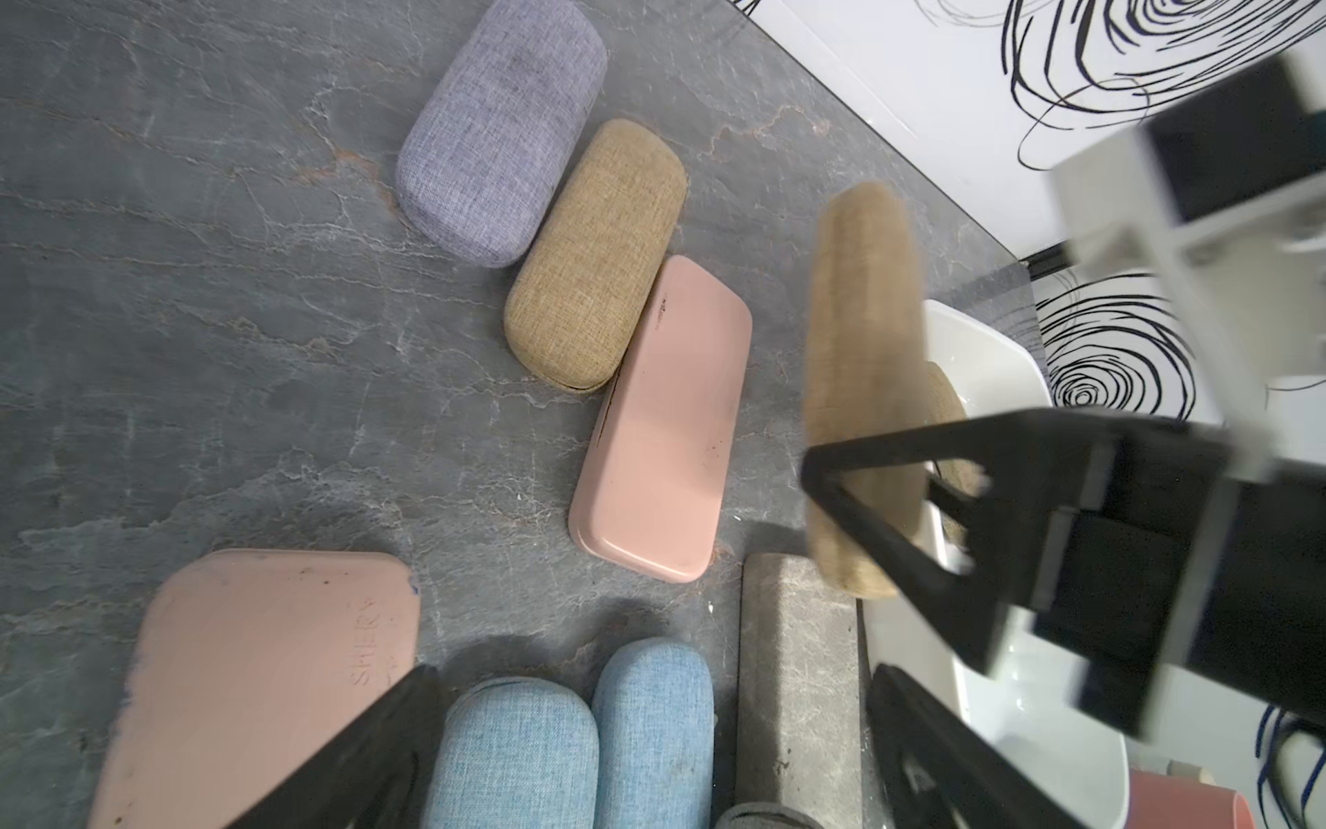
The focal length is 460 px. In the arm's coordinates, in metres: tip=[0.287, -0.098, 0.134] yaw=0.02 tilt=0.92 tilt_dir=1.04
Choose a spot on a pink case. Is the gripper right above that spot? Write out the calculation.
Pink case: pixel (646, 502)
Spot straight below the gripper: (489, 619)
Offset right in the image ≈ 0.059 m
Offset up in the image ≈ 0.047 m
Image right, in the arm's axes = (cos(yaw), sin(yaw)) = (cos(0.02), sin(0.02)) = (1.000, 0.020)
Image up, in the arm's axes = (-sin(yaw), cos(yaw)) = (-0.020, 1.000)
Move = offset right × image right + offset up × image up = 0.059 × (1.000, 0.020) + 0.047 × (-0.020, 1.000) = (0.058, 0.048) m
New position = tip + move = (0.287, -0.098) + (0.058, 0.048) = (0.345, -0.050) m
Length of the move = √(0.058² + 0.048²) = 0.075 m
Lined up (within 0.02 m)? 0.075 ≥ 0.02, so no
